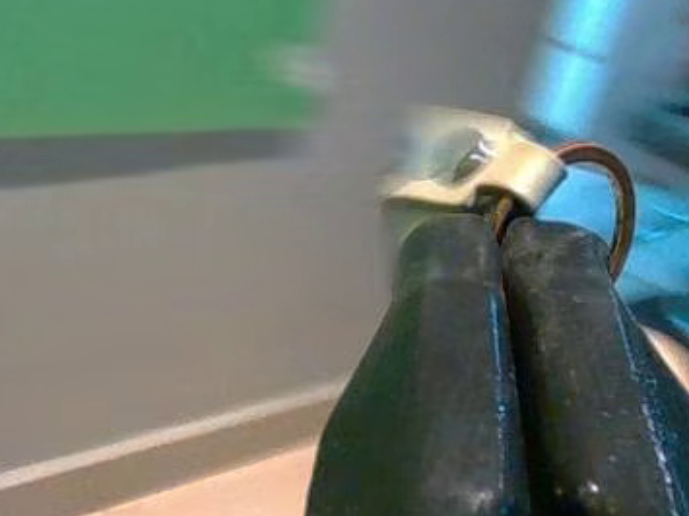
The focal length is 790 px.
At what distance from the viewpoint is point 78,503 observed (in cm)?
106.2

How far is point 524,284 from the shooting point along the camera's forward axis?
78mm

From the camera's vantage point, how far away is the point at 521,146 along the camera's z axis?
111 mm

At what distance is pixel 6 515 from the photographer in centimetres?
102.5

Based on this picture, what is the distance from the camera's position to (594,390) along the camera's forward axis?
62 millimetres

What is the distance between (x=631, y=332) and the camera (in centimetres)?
6.9

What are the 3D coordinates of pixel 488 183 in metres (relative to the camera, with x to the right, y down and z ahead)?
(0.019, -0.010, 0.102)

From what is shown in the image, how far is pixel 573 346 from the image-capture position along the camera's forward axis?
66 mm

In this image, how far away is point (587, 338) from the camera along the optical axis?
0.067 metres

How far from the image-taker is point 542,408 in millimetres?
63
